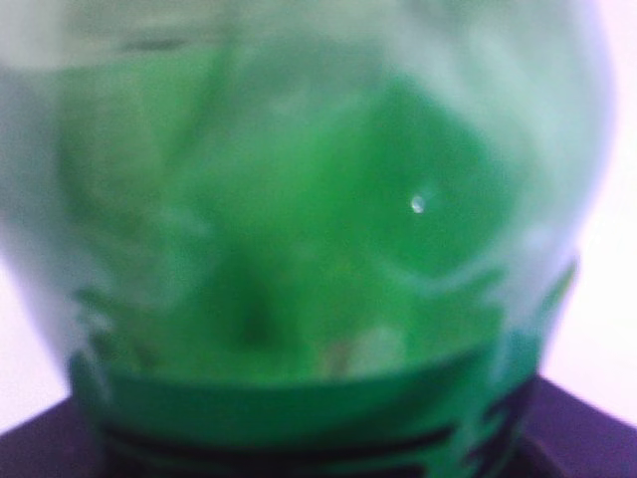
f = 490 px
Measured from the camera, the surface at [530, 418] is 0.07 m away.
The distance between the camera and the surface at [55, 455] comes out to 0.06 m.
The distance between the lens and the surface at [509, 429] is 0.06 m.
